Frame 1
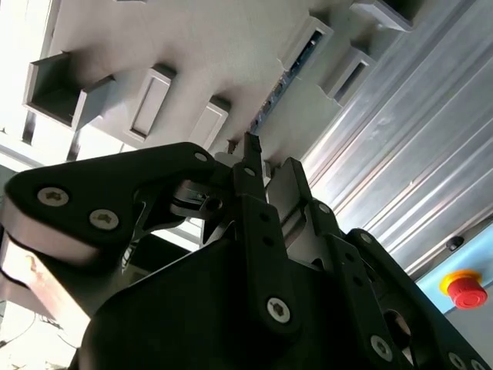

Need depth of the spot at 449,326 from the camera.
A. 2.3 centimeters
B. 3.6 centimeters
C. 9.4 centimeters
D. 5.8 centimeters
C.

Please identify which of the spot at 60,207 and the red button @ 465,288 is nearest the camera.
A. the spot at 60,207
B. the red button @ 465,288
A.

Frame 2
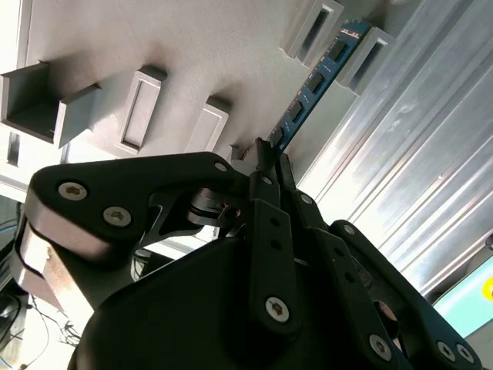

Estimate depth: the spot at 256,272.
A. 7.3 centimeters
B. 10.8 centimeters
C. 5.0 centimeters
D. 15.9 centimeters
A.

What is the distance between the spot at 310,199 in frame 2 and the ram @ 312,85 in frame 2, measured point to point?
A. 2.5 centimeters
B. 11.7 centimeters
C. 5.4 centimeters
C.

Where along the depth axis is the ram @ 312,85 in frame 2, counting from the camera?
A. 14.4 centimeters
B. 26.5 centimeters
A.

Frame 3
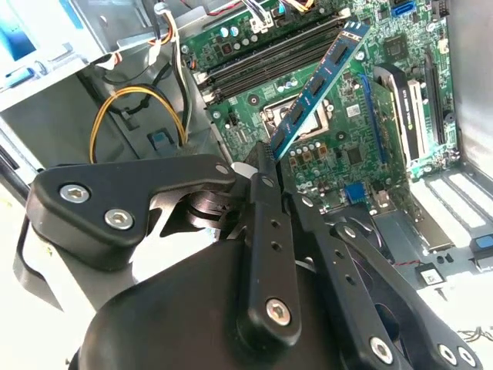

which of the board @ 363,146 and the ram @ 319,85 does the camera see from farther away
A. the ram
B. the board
B.

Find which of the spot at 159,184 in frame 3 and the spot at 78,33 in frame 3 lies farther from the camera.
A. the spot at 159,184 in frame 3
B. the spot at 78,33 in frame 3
B.

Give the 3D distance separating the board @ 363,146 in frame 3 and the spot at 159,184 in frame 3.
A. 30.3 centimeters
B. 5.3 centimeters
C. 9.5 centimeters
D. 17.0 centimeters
A.

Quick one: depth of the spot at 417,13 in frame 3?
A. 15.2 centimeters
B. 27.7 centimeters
B.

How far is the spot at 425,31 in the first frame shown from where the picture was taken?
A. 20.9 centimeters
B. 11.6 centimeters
A.

